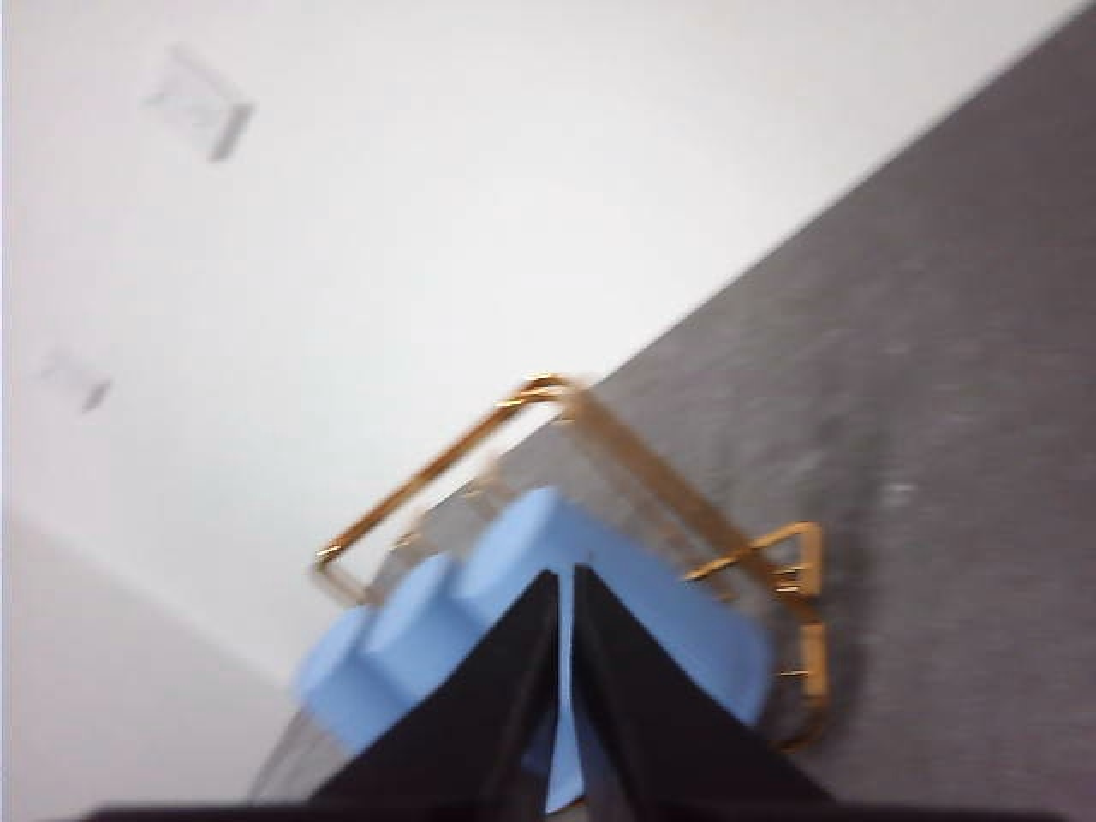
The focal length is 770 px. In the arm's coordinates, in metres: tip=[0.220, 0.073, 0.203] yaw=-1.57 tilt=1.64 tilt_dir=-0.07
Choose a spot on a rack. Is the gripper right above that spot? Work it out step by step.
Rack: pixel (567, 396)
Where the gripper would land: below the image
Offset right in the image ≈ -0.015 m
Offset up in the image ≈ 0.207 m
Image right, in the arm's axes = (cos(yaw), sin(yaw)) = (cos(-1.57), sin(-1.57)) = (0.001, -1.000)
Image up, in the arm's axes = (-sin(yaw), cos(yaw)) = (1.000, 0.001)
Move = offset right × image right + offset up × image up = -0.015 × (0.001, -1.000) + 0.207 × (1.000, 0.001) = (0.207, 0.015) m
Target = tip + move = (0.220, 0.073) + (0.207, 0.015) = (0.427, 0.088) m
Distance to move = √(0.207² + 0.015²) = 0.208 m
Lined up (within 0.02 m)? 0.208 ≥ 0.02, so no
